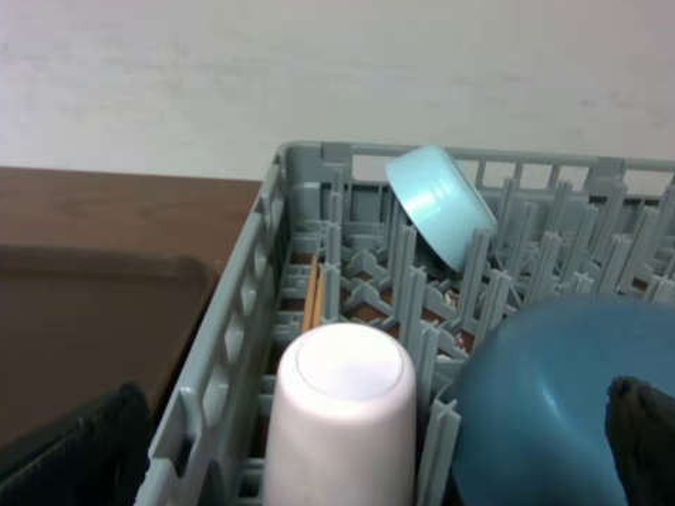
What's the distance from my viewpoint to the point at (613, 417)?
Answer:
~8.9 cm
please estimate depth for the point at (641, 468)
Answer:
~8.0 cm
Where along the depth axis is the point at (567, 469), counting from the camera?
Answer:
~16.8 cm
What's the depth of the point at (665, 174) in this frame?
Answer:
~49.6 cm
